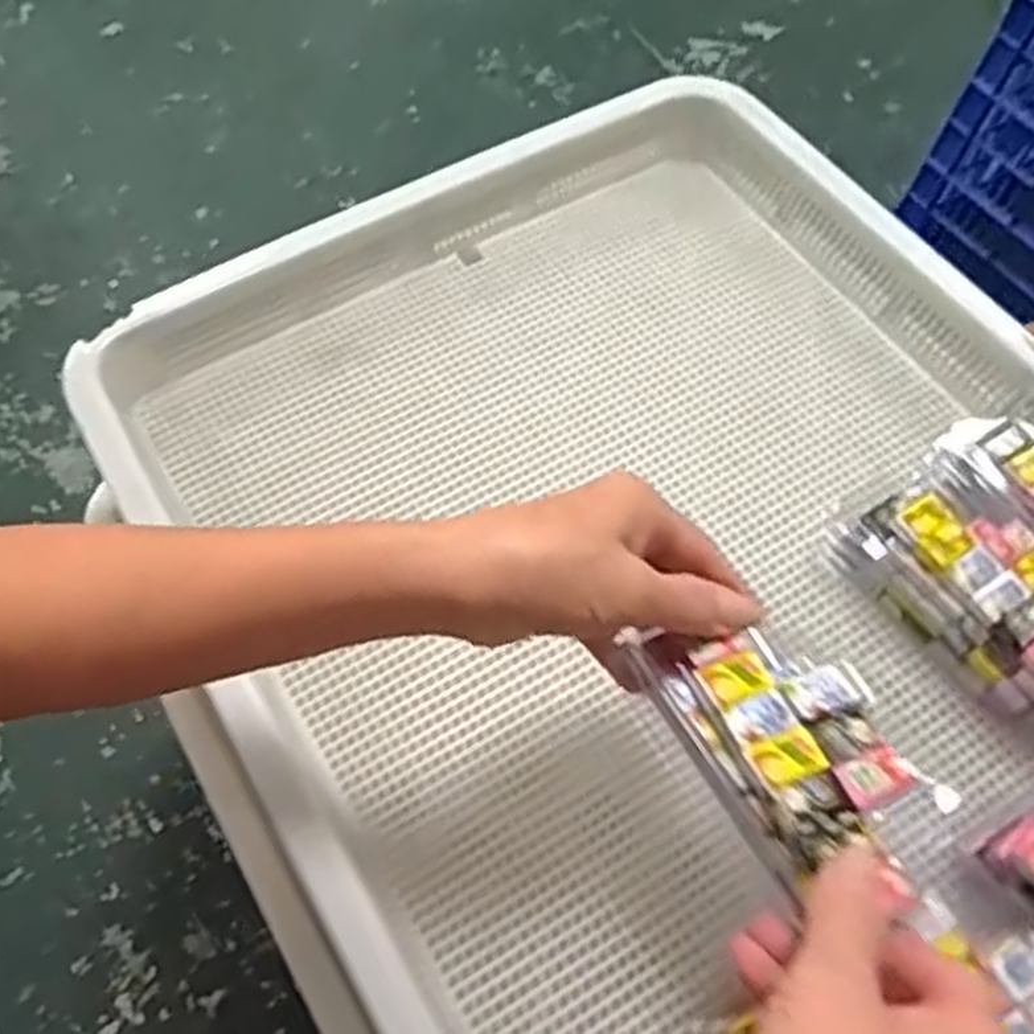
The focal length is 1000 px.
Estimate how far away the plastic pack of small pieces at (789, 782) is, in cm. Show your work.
Opposite edges: (620, 634), (914, 896)
Physical span ~ 14.7 cm
Apparent span = sqrt((914 - 620)**2 + (896 - 634)**2) = 394 px
Depth = focal length * physical span / apparent span = 1000 * 14.7 / 394 = 37.3 cm
